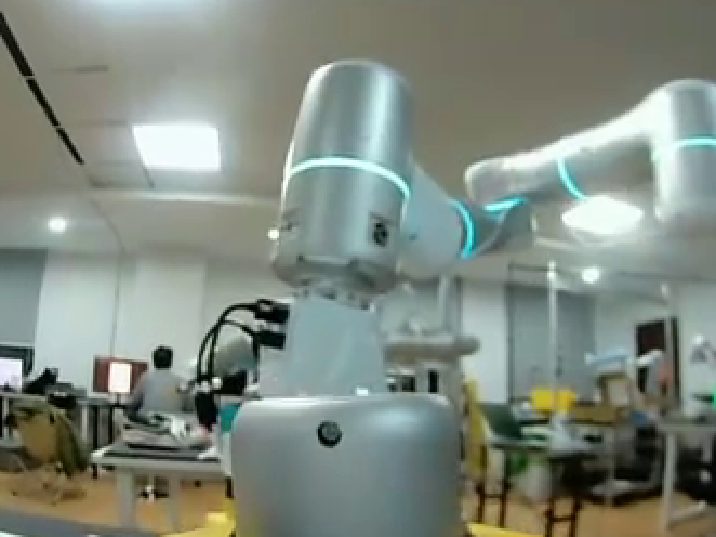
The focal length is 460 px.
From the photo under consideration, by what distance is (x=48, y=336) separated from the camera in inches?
163.01

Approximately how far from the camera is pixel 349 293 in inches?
12.53

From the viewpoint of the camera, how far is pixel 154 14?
1824 mm

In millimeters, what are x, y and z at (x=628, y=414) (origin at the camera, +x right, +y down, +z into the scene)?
(2384, 1204, 3368)

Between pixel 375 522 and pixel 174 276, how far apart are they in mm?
4956

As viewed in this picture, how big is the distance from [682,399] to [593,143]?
4.726 m

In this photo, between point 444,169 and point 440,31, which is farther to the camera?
point 444,169

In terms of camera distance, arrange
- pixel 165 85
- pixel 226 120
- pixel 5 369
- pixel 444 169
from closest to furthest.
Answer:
1. pixel 165 85
2. pixel 226 120
3. pixel 444 169
4. pixel 5 369

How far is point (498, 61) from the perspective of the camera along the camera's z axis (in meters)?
2.188

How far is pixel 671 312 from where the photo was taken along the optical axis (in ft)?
14.502

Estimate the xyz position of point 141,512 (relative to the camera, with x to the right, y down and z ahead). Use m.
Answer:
(-1.576, 1.690, 2.681)

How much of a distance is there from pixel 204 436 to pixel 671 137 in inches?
59.99

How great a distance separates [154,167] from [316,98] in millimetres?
3422

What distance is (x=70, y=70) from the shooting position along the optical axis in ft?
6.844

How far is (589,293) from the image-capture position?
4782mm

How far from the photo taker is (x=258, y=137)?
3.036m

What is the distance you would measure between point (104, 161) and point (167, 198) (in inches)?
27.08

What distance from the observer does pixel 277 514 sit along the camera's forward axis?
2.91 inches

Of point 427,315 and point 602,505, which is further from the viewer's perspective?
point 427,315

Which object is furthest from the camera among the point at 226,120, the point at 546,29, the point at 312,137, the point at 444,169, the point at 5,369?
the point at 5,369

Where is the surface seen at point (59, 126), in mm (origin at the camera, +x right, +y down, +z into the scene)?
(-2048, -1064, 2596)

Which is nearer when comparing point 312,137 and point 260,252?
point 312,137
